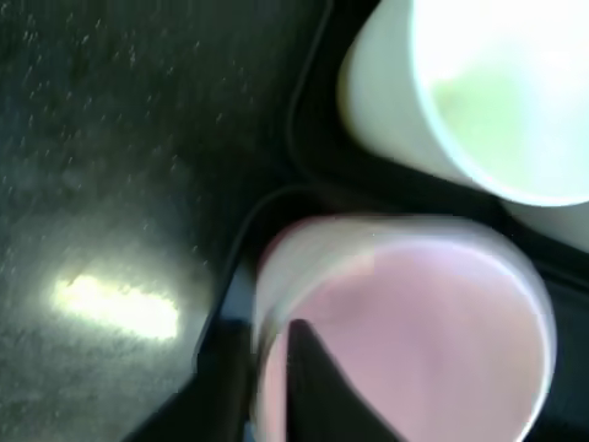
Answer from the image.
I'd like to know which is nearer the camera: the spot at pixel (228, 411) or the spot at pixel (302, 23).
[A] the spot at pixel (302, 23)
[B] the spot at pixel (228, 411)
B
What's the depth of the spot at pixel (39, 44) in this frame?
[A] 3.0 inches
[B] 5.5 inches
B
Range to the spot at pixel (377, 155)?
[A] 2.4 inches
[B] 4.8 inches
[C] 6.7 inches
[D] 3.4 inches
C
